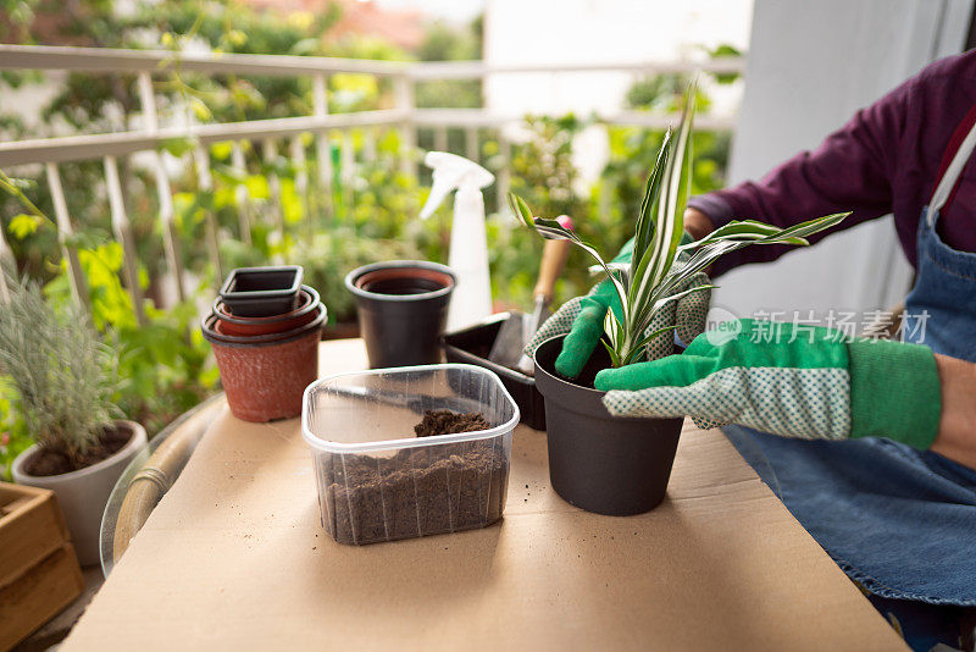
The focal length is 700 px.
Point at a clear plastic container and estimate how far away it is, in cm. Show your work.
Pixel: (404, 462)
Edges: (314, 459), (509, 445)
Size in pixels = √((509 − 314)² + (459 − 445)²) = 196 px
Actual size ≈ 13.1 cm
Depth = focal length × actual size / size in pixels = 700 × 13.1 / 196 = 46.8 cm
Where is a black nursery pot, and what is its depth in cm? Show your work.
Pixel: (602, 442)
Edges: (536, 351), (650, 509)
Size in pixels = √((650 − 536)² + (509 − 351)²) = 195 px
Actual size ≈ 13.4 cm
Depth = focal length × actual size / size in pixels = 700 × 13.4 / 195 = 48.1 cm
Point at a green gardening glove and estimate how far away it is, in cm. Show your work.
Pixel: (788, 385)
Edges: (598, 375), (940, 390)
Size in pixels = √((940 − 598)² + (390 − 375)²) = 342 px
Actual size ≈ 20.7 cm
Depth = focal length × actual size / size in pixels = 700 × 20.7 / 342 = 42.4 cm
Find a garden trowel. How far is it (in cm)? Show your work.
Pixel: (538, 315)
Edges: (505, 365), (571, 222)
Size in pixels = √((571 − 505)² + (365 − 222)²) = 157 px
Actual size ≈ 15.5 cm
Depth = focal length × actual size / size in pixels = 700 × 15.5 / 157 = 69.1 cm
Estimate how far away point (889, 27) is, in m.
1.047
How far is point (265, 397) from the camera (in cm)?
58.5
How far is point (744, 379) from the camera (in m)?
0.424
